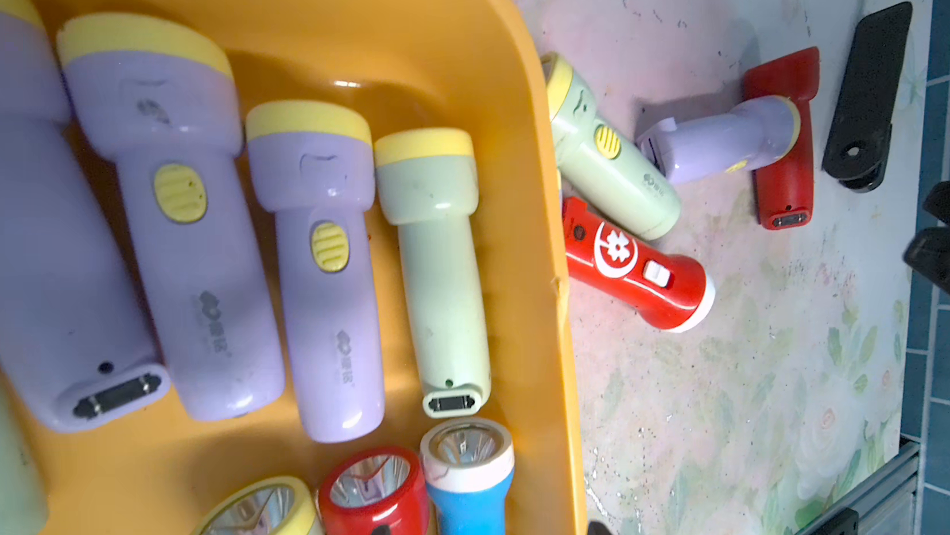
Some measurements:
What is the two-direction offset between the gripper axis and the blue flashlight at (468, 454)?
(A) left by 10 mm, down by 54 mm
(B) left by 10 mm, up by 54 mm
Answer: A
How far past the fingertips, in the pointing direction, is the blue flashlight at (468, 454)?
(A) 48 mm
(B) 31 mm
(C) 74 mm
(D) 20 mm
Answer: C
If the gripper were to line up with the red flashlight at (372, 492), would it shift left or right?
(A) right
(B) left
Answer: B
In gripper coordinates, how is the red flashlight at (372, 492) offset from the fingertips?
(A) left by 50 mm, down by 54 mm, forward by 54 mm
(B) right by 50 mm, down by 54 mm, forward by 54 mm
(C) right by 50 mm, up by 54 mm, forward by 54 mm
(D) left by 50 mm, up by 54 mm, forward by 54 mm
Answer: A
